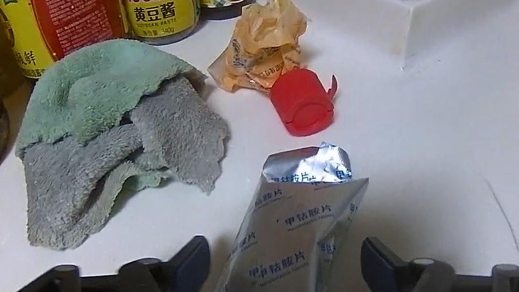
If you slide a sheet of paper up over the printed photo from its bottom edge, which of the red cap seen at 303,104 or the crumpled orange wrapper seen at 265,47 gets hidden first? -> the red cap
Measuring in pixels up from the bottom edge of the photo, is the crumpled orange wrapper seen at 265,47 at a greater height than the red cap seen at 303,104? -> yes
